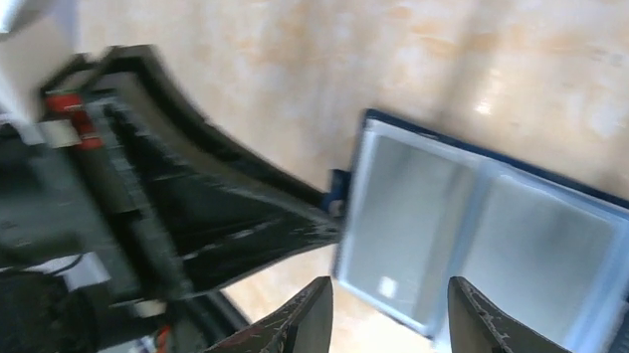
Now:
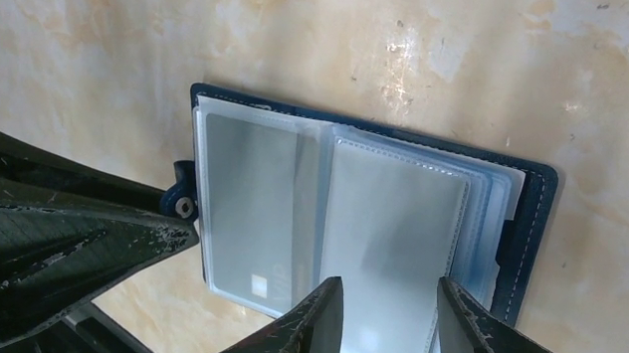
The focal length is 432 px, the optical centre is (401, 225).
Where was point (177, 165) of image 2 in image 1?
[334, 172]
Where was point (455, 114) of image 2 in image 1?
[607, 167]
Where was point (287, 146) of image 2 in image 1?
[443, 172]
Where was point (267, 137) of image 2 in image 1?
[428, 162]
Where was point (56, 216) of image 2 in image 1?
[255, 201]
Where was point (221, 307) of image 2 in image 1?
[341, 301]
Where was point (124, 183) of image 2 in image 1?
[297, 182]
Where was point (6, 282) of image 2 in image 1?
[207, 246]
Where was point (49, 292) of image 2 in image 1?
[230, 261]
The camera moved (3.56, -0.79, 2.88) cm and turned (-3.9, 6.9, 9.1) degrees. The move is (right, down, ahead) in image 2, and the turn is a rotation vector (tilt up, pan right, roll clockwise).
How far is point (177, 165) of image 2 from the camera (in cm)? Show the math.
Same point in image 1: (334, 172)
Lens distortion: small
Corrected for the turn = (334, 172) rotated by (3.9, -6.9, -9.1) degrees = (268, 156)
Shift in x = 268 − 177 = 91 px
Pixels from centre = 268 − 401 = -133 px
Depth = (focal length × move right − pixels from centre × move ahead) ÷ shift = (432 × 3.56 − (-133) × 2.88) ÷ 91 = (1537.92 − (-383.04)) ÷ 91 = 1920.96 ÷ 91 = 21.1 cm
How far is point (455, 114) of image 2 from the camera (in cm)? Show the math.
Same point in image 1: (607, 167)
Lens distortion: small
Corrected for the turn = (607, 167) rotated by (3.9, -6.9, -9.1) degrees = (535, 113)
Shift in x = 535 − 455 = 80 px
Pixels from centre = 535 − 401 = 134 px
Depth = (focal length × move right − pixels from centre × move ahead) ÷ shift = (432 × 3.56 − 134 × 2.88) ÷ 80 = (1537.92 − 385.92) ÷ 80 = 1152 ÷ 80 = 14.4 cm
